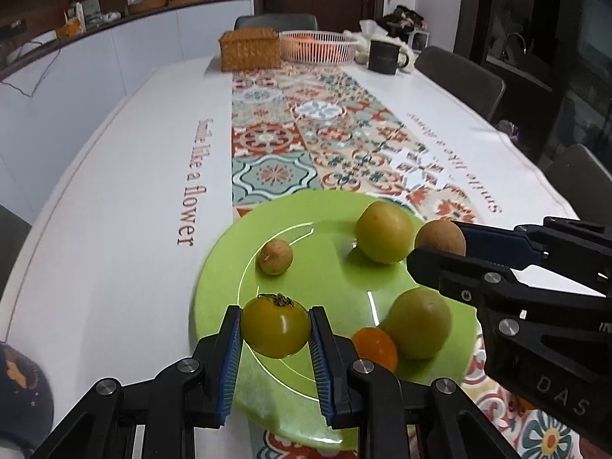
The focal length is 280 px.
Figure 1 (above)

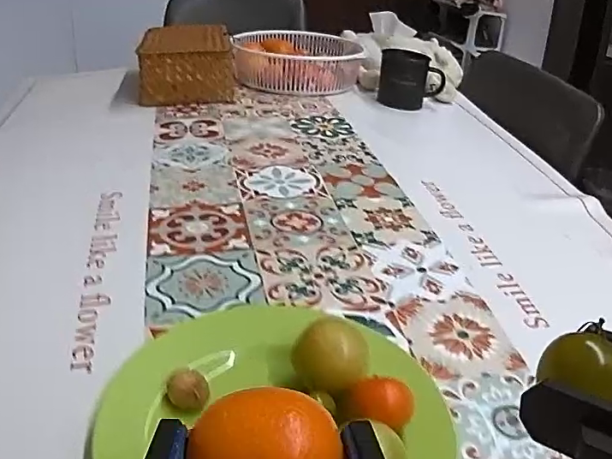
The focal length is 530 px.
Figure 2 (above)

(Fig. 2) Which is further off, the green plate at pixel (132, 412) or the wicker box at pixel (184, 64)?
the wicker box
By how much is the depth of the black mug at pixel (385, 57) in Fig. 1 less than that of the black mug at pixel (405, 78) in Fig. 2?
222 millimeters
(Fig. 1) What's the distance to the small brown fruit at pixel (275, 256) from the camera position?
204 millimeters
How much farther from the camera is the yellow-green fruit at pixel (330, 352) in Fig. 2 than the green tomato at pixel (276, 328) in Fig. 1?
218 millimeters
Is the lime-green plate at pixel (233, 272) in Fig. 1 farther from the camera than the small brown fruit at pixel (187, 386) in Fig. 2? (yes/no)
no
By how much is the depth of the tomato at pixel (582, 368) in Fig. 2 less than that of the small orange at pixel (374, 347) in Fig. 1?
29 millimeters
